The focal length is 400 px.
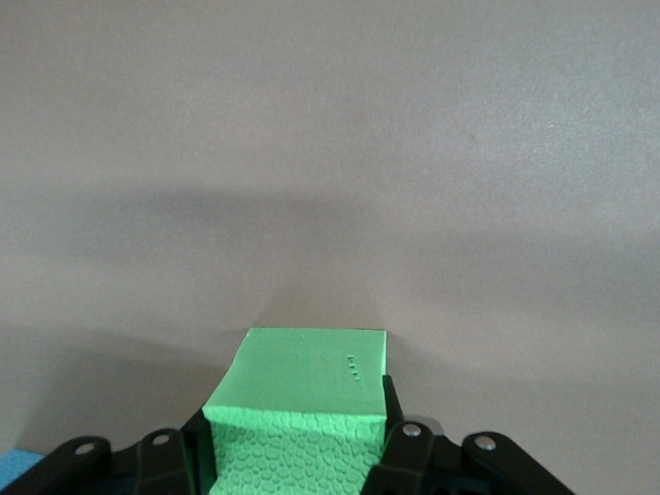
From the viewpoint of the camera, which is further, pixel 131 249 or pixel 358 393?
pixel 131 249

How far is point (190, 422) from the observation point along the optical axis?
0.400 feet

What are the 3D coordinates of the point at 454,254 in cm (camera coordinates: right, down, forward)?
(5.1, 0.2, 16.6)

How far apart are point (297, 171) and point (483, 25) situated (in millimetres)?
90

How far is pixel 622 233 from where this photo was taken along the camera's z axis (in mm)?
158

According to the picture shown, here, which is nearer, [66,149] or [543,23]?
[543,23]

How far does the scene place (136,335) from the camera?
0.609 feet

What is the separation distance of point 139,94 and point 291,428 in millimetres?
145

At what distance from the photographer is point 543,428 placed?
17.6 centimetres

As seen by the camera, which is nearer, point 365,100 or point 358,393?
point 358,393

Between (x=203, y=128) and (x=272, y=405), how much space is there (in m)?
0.11

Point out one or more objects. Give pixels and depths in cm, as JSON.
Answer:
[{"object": "green block", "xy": [304, 387], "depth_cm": 13.8}]

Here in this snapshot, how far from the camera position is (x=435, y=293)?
0.17 m

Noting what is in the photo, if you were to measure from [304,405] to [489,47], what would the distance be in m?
0.15

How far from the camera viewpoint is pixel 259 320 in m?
0.18

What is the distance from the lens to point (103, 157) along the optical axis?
0.17 m

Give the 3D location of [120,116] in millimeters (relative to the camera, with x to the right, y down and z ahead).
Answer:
(-90, -57, 168)

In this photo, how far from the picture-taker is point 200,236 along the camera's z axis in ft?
0.57
